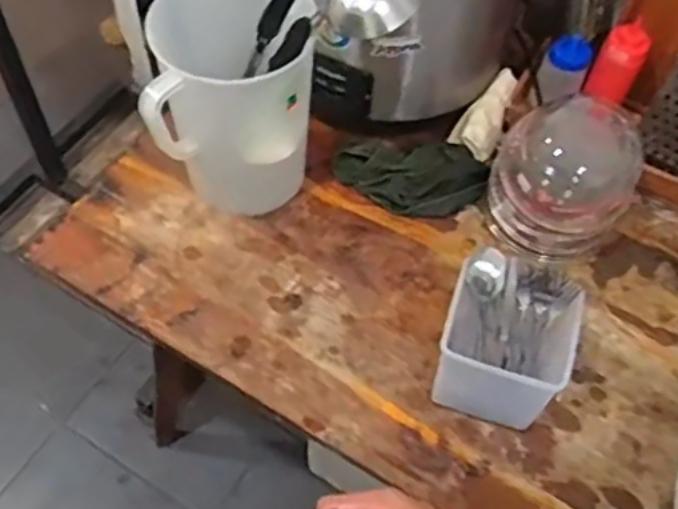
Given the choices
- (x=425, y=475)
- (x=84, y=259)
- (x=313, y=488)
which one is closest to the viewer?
(x=425, y=475)

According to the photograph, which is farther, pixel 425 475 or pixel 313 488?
pixel 313 488

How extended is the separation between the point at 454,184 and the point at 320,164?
0.632 feet

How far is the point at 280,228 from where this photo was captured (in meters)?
1.065

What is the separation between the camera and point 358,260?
1.030 metres

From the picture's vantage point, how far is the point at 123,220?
3.417ft

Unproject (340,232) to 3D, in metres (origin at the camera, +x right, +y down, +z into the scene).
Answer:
(0.002, -0.031, 1.088)

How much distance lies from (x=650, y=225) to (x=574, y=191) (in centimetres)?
20.5

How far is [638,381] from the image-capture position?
0.947 m

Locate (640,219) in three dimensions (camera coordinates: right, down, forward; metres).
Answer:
(0.426, -0.050, 1.090)

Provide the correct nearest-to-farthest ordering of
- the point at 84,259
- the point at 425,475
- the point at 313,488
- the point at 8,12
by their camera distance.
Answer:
the point at 425,475 < the point at 84,259 < the point at 313,488 < the point at 8,12

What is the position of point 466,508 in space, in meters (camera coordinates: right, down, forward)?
(0.145, 0.288, 0.868)

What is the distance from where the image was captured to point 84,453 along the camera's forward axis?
62.96 inches

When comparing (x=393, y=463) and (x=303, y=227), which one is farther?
(x=303, y=227)

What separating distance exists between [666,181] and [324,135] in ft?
1.617

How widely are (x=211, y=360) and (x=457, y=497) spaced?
333 mm

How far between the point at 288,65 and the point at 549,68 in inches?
17.72

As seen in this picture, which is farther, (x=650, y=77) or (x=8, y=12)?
(x=8, y=12)

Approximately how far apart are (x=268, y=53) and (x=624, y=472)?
0.647 metres

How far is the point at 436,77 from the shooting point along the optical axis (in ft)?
3.625

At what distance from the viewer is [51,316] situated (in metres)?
1.714

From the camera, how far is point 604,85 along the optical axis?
3.798 feet

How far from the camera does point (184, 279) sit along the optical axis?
3.321 feet
